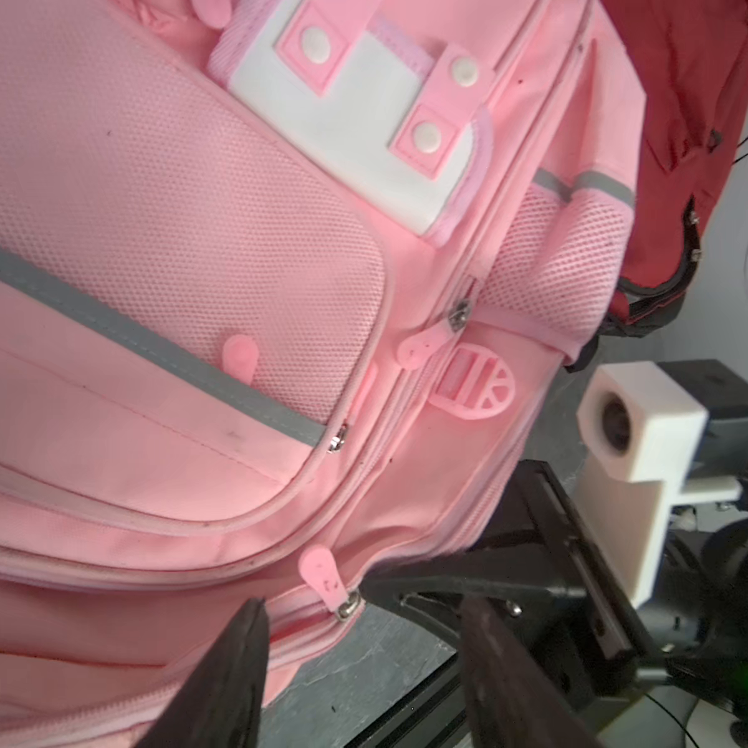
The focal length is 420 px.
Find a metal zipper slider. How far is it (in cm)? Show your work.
Position in the image: (417, 349)
Edge pixels: (399, 362), (470, 312)
Size in pixels = √((470 − 399)² + (362 − 312)²) = 87 px
Real size ≈ 3.9 cm
Depth = focal length × real size ÷ size in pixels = 420 × 3.9 ÷ 87 = 18.8 cm
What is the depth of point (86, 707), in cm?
12.5
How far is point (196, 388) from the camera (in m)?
0.146
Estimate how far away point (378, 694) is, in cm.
28.6
